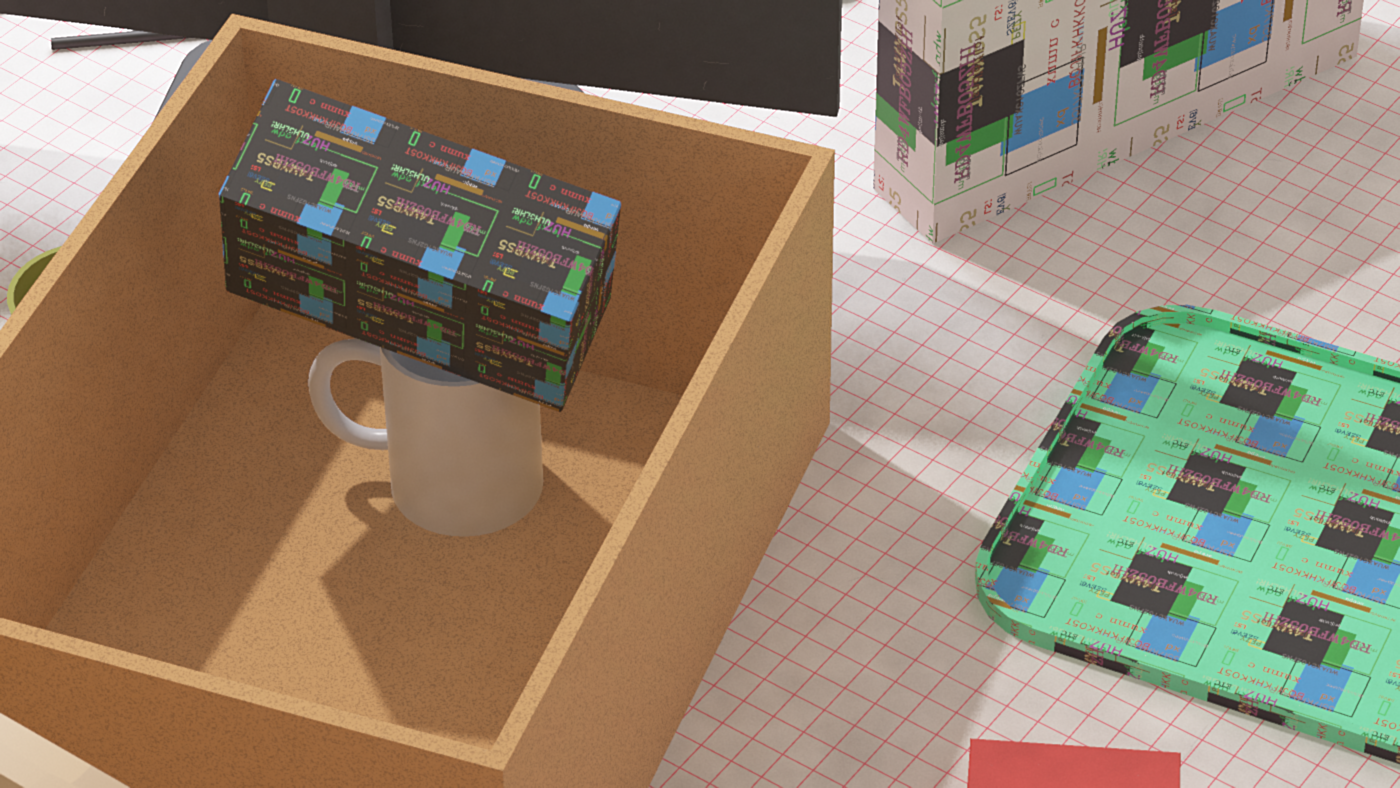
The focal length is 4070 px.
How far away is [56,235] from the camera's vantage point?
2065 millimetres

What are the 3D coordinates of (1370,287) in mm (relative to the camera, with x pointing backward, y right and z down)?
(-2029, 334, -53)

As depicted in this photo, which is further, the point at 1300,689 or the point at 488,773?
the point at 1300,689

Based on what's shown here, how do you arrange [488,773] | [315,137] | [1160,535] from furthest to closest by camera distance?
[1160,535] → [315,137] → [488,773]

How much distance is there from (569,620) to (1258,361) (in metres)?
0.494

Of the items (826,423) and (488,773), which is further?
(826,423)

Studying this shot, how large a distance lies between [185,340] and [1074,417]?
42.6cm

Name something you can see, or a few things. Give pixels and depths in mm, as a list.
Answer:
- box (418, 244): 1763 mm

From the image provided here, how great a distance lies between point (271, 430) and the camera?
1954 millimetres

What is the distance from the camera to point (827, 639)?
1854mm

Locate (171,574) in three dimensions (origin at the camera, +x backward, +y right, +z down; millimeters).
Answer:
(-1883, -244, 83)

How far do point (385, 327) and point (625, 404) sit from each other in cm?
18.1

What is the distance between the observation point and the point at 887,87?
203.1 cm

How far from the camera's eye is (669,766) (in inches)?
70.76

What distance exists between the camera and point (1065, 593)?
6.134 feet

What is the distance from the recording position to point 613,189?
189.7 centimetres

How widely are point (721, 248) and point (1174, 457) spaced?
240mm

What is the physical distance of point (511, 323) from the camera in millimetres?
1774
